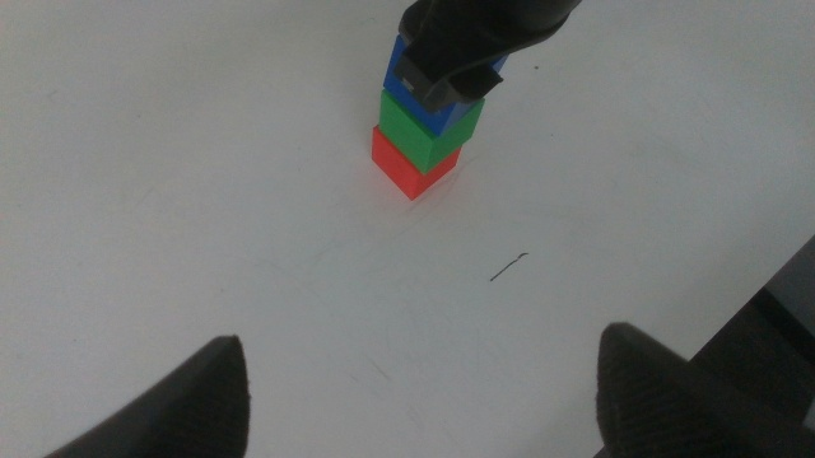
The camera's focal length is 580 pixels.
(1) How far must the fingertips go to be at the green cube at [418, 141] in centimeters? No need to be exact. Just the number.
Solution: 26
(2) What is the distance between the camera and the blue cube at [415, 106] in centimeters? No need to be exact. Just the number.
Solution: 34
(3) how far is the red cube at [404, 173] away from the gripper tips
(in centimeters) No need to be exact. Just the number.
Solution: 31
